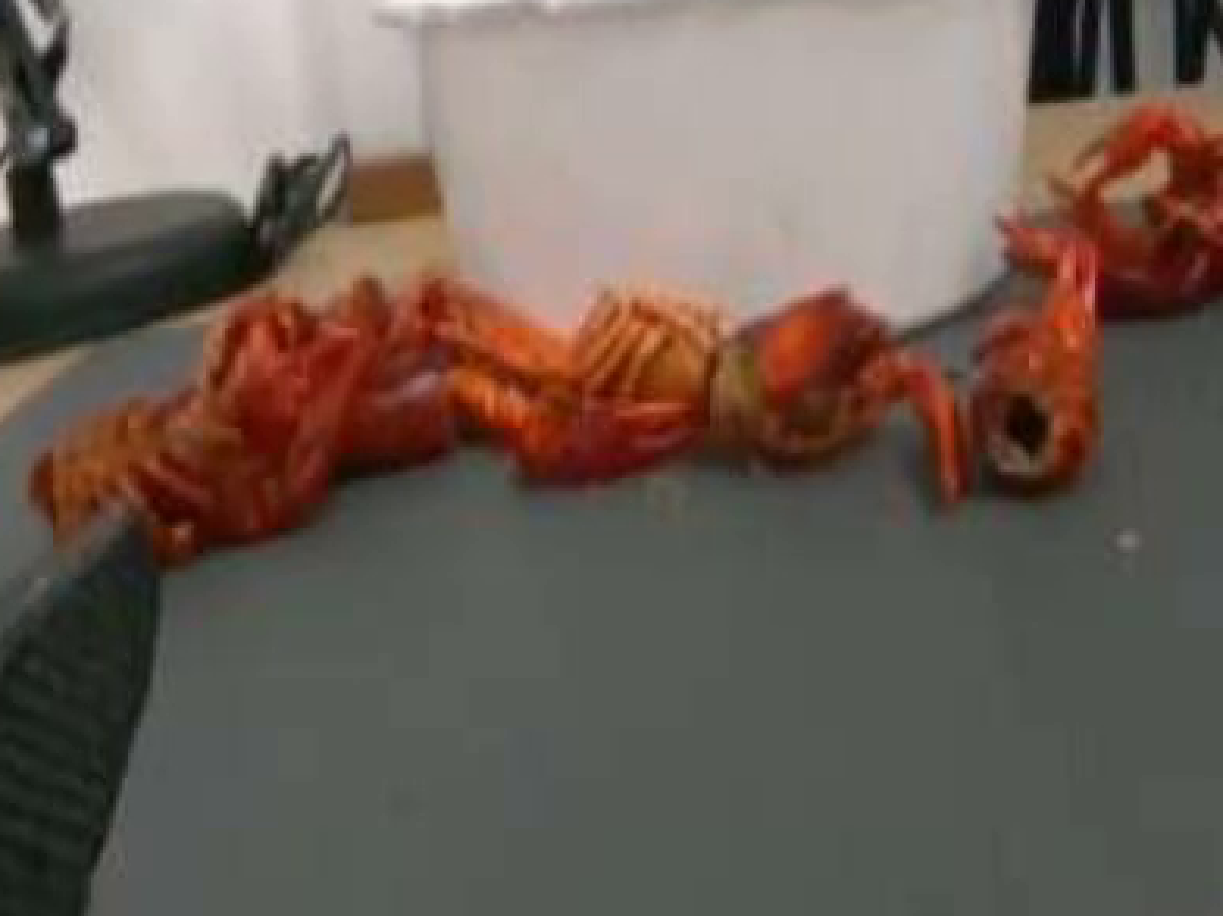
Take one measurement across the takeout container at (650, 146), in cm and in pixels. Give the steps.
True span: about 17.6 cm
Edges: (439, 171), (1023, 103)
Span in pixels = sqrt((1023 - 439)^2 + (171 - 103)^2) = 588 px
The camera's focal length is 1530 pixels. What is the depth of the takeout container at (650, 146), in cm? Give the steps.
Depth = focal length * true span / span in pixels = 1530 * 17.6 / 588 = 45.8 cm
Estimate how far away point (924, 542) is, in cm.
32.8
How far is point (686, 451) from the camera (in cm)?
39.3
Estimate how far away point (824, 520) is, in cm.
34.5
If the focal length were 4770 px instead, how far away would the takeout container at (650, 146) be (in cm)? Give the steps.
Depth = focal length * true span / span in pixels = 4770 * 17.6 / 588 = 142.8 cm
